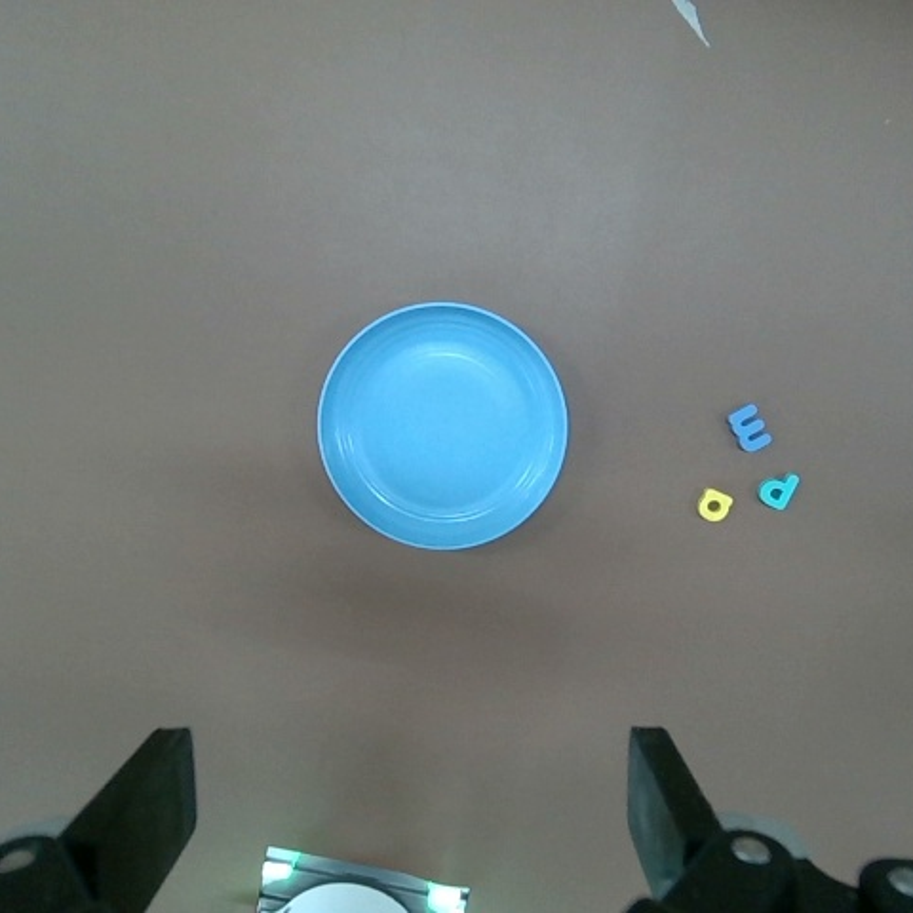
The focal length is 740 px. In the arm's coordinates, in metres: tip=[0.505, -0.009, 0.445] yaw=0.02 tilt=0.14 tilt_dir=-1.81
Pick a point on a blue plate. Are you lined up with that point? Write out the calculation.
Blue plate: at (444, 417)
Spot straight below the gripper: (467, 418)
Gap right in the picture ≈ -0.019 m
Gap up in the picture ≈ 0.001 m
Picture right, in the arm's axes = (cos(yaw), sin(yaw)) = (cos(0.02), sin(0.02)) = (1.000, 0.020)
Picture up, in the arm's axes = (-sin(yaw), cos(yaw)) = (-0.020, 1.000)
Move = gap right · picture right + gap up · picture up = -0.019 · (1.000, 0.020) + 0.001 · (-0.020, 1.000) = (-0.019, 0.001) m
New position = tip + move = (0.505, -0.009) + (-0.019, 0.001) = (0.486, -0.008) m
Distance to move = √((-0.019)² + 0.001²) = 0.019 m
Lined up (within 0.02 m)? 0.019 < 0.02, so yes
